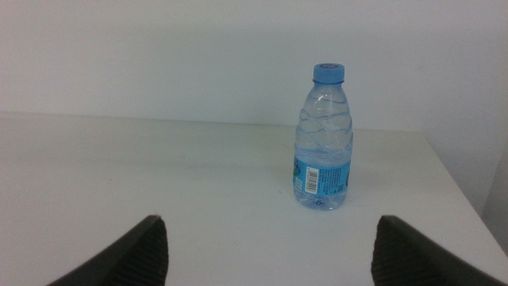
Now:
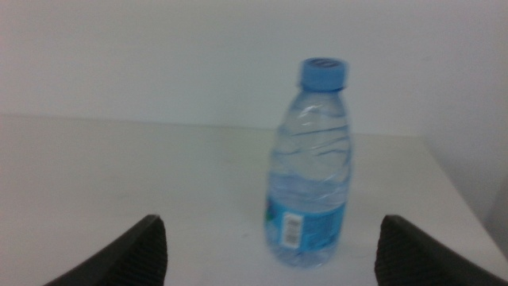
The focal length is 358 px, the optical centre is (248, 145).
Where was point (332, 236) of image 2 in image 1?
[340, 186]
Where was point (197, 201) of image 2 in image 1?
[242, 172]
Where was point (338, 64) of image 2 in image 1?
[338, 66]
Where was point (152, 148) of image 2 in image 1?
[205, 139]
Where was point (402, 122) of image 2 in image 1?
[404, 117]
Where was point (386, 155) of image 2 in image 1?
[389, 142]
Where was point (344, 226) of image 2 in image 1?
[352, 187]
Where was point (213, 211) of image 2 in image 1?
[255, 178]
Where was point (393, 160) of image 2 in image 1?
[395, 146]
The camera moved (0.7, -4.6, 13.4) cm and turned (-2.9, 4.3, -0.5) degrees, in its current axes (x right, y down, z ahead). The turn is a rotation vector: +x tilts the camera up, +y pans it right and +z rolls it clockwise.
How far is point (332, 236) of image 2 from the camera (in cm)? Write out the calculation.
In image 1: (340, 186)
Lens distortion: small
Corrected for the turn = (340, 186) rotated by (2.9, -4.3, 0.5) degrees = (311, 168)
Disparity in y = 168 - 236 = -68 px
Pixels from centre = 168 - 145 = 23 px
Depth = (focal length * move down - pixels from centre * move ahead) / disparity = (358 * (-4.6) - 23 * 13.4) / (-68) = (-1646.8 - 308.2) / (-68) = -1955 / (-68) = 28.8 cm
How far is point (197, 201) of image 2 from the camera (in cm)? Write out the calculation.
In image 1: (242, 172)
Lens distortion: small
Corrected for the turn = (242, 172) rotated by (2.9, -4.3, 0.5) degrees = (215, 154)
Disparity in y = 154 - 201 = -47 px
Pixels from centre = 154 - 145 = 9 px
Depth = (focal length * move down - pixels from centre * move ahead) / disparity = (358 * (-4.6) - 9 * 13.4) / (-47) = (-1646.8 - 120.6) / (-47) = -1767.4 / (-47) = 37.6 cm
